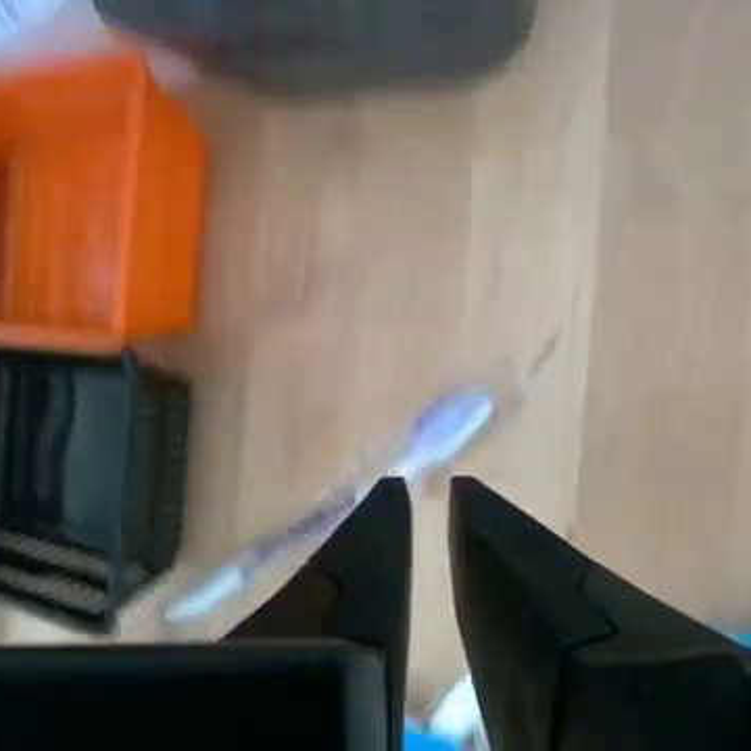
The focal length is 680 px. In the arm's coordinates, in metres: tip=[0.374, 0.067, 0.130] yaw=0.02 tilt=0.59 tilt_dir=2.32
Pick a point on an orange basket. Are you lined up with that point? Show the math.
Orange basket: at (51, 157)
Where the gripper would land: (553, 466)
Error right in the image ≈ -0.239 m
Error up in the image ≈ 0.150 m
Image right, in the arm's axes = (cos(yaw), sin(yaw)) = (cos(0.02), sin(0.02)) = (1.000, 0.020)
Image up, in the arm's axes = (-sin(yaw), cos(yaw)) = (-0.020, 1.000)
Move = error right × image right + error up × image up = -0.239 × (1.000, 0.020) + 0.150 × (-0.020, 1.000) = (-0.242, 0.145) m
Goal = tip + move = (0.374, 0.067) + (-0.242, 0.145) = (0.132, 0.212) m
Length of the move = √((-0.242)² + 0.145²) = 0.282 m
Lined up (within 0.02 m)? 0.282 ≥ 0.02, so no
